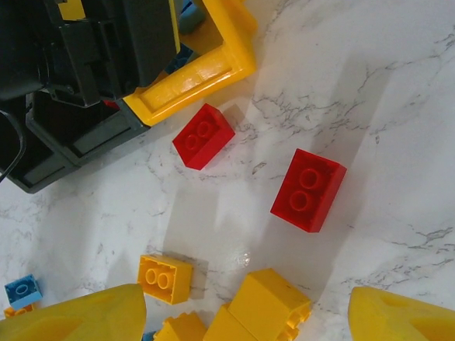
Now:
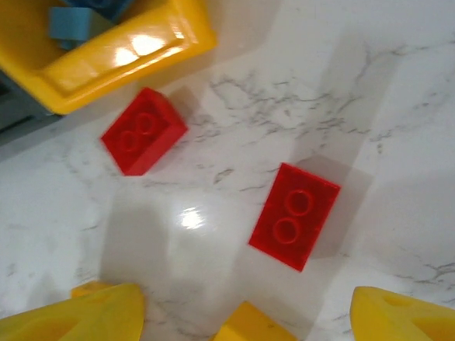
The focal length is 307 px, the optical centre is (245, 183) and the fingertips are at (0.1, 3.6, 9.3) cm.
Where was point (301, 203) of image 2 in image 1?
[311, 179]
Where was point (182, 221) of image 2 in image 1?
[226, 205]
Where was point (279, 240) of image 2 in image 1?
[293, 208]
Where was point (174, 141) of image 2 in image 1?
[224, 143]
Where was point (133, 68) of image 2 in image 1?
[199, 90]
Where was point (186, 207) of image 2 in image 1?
[230, 193]
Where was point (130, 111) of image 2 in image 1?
[194, 121]
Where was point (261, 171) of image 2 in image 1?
[286, 163]
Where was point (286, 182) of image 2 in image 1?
[300, 163]
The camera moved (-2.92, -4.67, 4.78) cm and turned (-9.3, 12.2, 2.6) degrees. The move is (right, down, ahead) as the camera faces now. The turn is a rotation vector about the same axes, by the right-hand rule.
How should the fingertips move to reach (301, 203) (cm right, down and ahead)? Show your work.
In image 1: (311, 179)
Lens distortion: small
Without the rotation = (311, 179) rotated by (9.3, -12.2, -2.6) degrees = (244, 128)
Disparity in y = 128 - 203 = -75 px
Pixels from centre = 128 - 183 = -55 px
Depth = (focal length × move down - pixels from centre × move ahead) / disparity = (307 × (-4.67) - (-55) × 4.78) / (-75) = (-1433.69 - (-262.9)) / (-75) = -1170.79 / (-75) = 15.6 cm
Right of the camera = (x - centre x) × depth / focal length = (301 - 245) × 15.6 / 307 = 2.8 cm
Down from the camera = (y - centre y) × depth / focal length = (203 - 183) × 15.6 / 307 = 1.0 cm
Offset = (right, down, depth) - fingertips = (2.8, 1.0, 15.6) - (0.1, 3.6, 9.3) = (2.7, -2.6, 6.3) cm
If I closed now, would that point be between the fingertips? no
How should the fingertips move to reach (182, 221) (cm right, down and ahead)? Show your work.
In image 1: (226, 205)
Lens distortion: small
Without the rotation = (226, 205) rotated by (9.3, -12.2, -2.6) degrees = (158, 157)
Disparity in y = 157 - 221 = -64 px
Pixels from centre = 157 - 183 = -26 px
Depth = (focal length × move down - pixels from centre × move ahead) / disparity = (307 × (-4.67) - (-26) × 4.78) / (-64) = (-1433.69 - (-124.28)) / (-64) = -1309.41 / (-64) = 20.5 cm
Right of the camera = (x - centre x) × depth / focal length = (182 - 245) × 20.5 / 307 = -4.2 cm
Down from the camera = (y - centre y) × depth / focal length = (221 - 183) × 20.5 / 307 = 2.5 cm
Offset = (right, down, depth) - fingertips = (-4.2, 2.5, 20.5) - (0.1, 3.6, 9.3) = (-4.3, -1.1, 11.2) cm
If I closed now, would that point be between the fingertips? no
